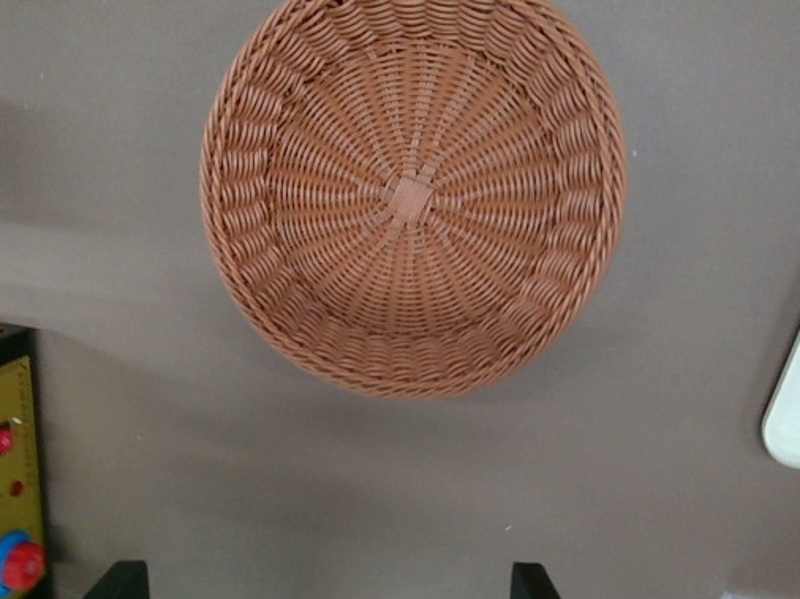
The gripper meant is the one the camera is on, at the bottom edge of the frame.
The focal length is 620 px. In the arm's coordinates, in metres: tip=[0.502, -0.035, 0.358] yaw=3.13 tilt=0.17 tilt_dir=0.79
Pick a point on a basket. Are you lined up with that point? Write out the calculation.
Basket: at (413, 161)
Going straight down, the gripper lands at: (412, 320)
Offset right in the image ≈ 0.000 m
Offset up in the image ≈ 0.120 m
Image right, in the arm's axes = (cos(yaw), sin(yaw)) = (cos(3.13), sin(3.13)) = (-1.000, 0.012)
Image up, in the arm's axes = (-sin(yaw), cos(yaw)) = (-0.012, -1.000)
Move = offset right × image right + offset up × image up = 0.000 × (-1.000, 0.012) + 0.120 × (-0.012, -1.000) = (-0.001, -0.120) m
Goal = tip + move = (0.502, -0.035) + (-0.001, -0.120) = (0.501, -0.155) m
Distance to move = √((-0.001)² + (-0.120)²) = 0.120 m
Lined up (within 0.02 m)? 0.120 ≥ 0.02, so no
